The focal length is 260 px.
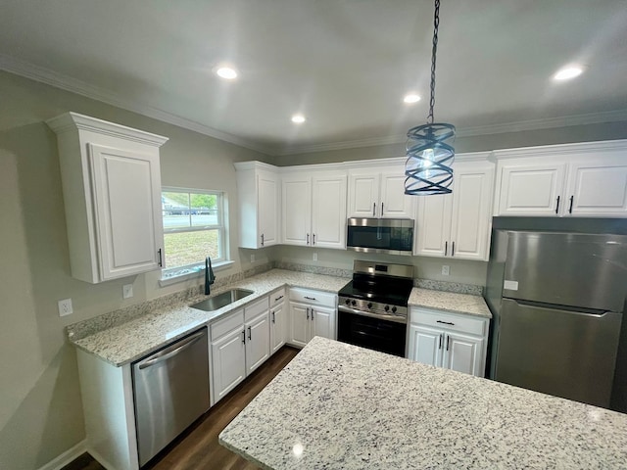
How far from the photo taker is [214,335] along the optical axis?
7.47 ft

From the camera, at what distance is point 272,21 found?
4.03 feet

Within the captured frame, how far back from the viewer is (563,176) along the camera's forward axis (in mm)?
2193

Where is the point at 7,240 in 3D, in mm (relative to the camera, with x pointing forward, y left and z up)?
(1598, 1898, -33)

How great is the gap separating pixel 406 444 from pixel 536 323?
188 centimetres

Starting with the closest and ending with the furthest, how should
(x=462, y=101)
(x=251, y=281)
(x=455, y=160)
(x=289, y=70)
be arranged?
(x=289, y=70) < (x=462, y=101) < (x=455, y=160) < (x=251, y=281)

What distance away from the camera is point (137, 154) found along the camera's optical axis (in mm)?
1907

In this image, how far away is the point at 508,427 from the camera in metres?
1.05

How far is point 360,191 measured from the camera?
311 centimetres

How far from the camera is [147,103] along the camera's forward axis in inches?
87.0

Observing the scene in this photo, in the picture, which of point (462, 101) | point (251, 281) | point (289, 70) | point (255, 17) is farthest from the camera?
point (251, 281)

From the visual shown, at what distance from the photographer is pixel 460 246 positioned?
2705 millimetres

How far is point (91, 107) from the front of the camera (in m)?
1.94

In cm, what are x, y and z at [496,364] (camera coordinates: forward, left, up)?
(227, -161, -115)

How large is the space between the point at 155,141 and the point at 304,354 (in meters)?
1.92

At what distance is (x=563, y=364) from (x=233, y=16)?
3272mm

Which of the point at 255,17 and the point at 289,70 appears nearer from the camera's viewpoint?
the point at 255,17

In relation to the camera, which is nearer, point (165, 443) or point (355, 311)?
point (165, 443)

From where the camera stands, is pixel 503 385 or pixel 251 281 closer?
pixel 503 385

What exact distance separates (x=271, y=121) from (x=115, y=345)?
232 centimetres

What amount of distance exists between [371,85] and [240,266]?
2587 mm

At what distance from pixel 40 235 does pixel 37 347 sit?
2.46 ft

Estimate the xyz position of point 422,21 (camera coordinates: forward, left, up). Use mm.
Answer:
(1204, -510, 1000)
